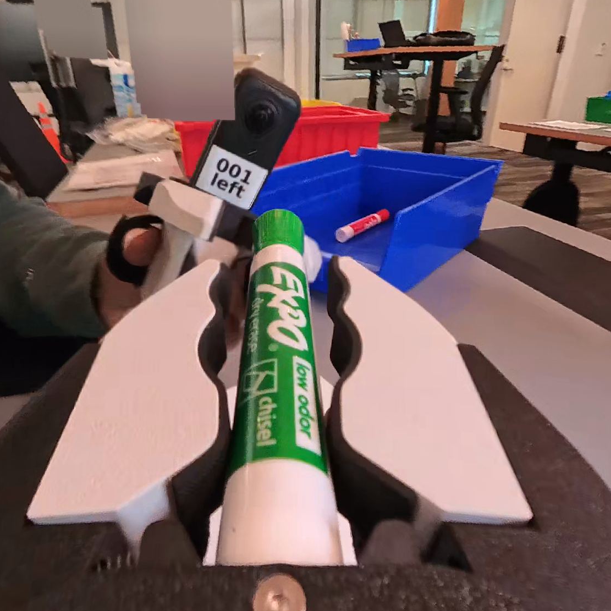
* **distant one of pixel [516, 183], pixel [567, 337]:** pixel [516, 183]
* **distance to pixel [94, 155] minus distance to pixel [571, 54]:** -3.37 m
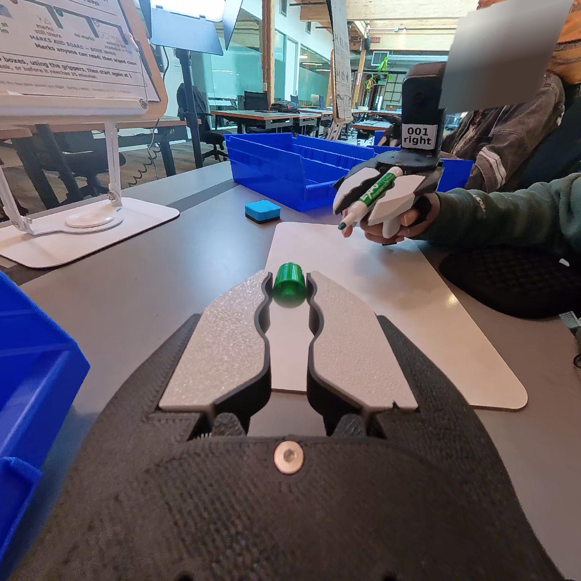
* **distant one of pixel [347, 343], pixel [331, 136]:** pixel [331, 136]
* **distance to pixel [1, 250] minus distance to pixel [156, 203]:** -0.17 m
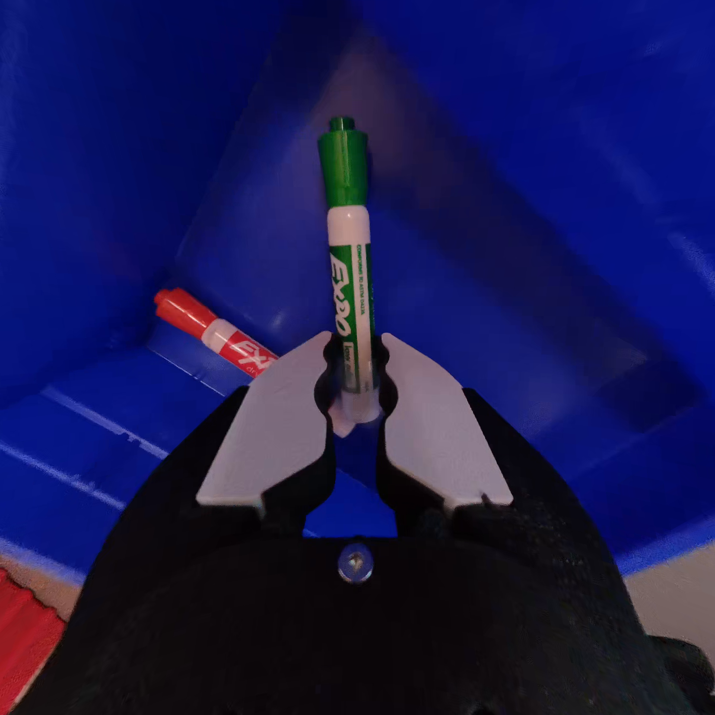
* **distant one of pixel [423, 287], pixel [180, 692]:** pixel [423, 287]
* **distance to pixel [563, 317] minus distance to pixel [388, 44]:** 0.04 m
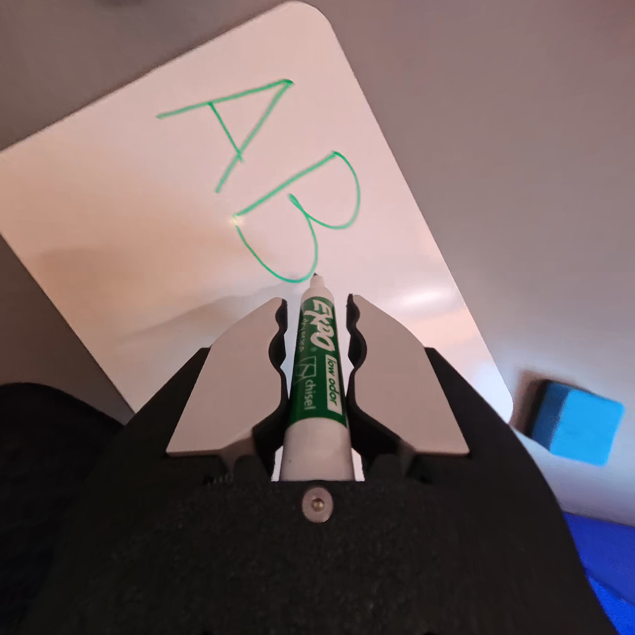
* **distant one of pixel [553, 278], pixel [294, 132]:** pixel [553, 278]
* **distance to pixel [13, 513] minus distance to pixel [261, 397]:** 0.08 m
